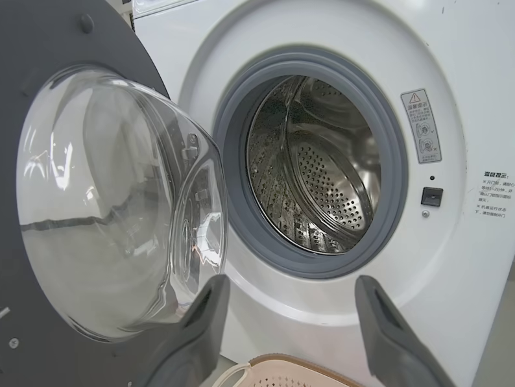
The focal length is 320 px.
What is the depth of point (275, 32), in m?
0.407
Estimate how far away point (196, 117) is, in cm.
53.9
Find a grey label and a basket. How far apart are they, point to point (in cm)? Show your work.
Grey label: pixel (416, 102), depth: about 35.1 cm
Basket: pixel (280, 378), depth: about 58.1 cm
Difference in the image plane: about 43.7 cm
Depth difference = 58.1 - 35.1 = 23.0 cm
Straight-line distance = sqrt(difference in the image plane^2 + depth difference^2) = sqrt(43.7^2 + 23.0^2) = 49.4 cm
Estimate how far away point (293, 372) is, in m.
0.571
